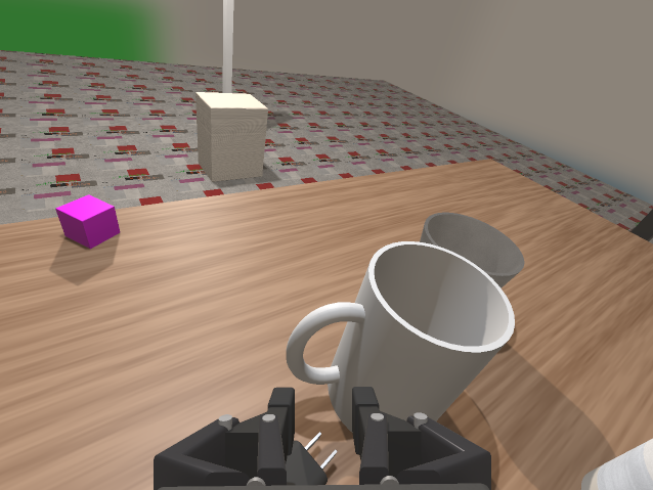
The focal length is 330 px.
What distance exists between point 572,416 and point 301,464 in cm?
21.9

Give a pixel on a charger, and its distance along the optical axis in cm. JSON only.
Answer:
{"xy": [305, 465], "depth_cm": 17.2}

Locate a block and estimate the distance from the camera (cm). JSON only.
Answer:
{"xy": [88, 221], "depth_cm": 27.5}

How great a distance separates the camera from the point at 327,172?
2425mm

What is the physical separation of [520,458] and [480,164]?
58.8cm

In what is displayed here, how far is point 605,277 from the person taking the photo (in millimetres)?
425

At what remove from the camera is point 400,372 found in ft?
0.533

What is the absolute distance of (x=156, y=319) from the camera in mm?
247

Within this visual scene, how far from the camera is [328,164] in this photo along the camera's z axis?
254.2 centimetres

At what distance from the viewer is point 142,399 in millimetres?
202

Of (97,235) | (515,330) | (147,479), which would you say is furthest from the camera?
(515,330)

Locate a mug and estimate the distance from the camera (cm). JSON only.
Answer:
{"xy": [399, 349], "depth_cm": 15.6}

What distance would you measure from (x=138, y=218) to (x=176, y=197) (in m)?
1.609

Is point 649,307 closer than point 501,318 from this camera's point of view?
No

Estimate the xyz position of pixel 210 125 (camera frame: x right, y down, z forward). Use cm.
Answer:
(-63.5, -65.5, 179.3)

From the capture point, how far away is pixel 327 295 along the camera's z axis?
30.2 cm

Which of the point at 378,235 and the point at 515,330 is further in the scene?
the point at 378,235

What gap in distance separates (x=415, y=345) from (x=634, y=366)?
30.4 centimetres

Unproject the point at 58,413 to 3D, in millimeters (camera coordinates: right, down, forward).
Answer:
(-153, 96, 187)

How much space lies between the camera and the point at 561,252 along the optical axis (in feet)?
1.494
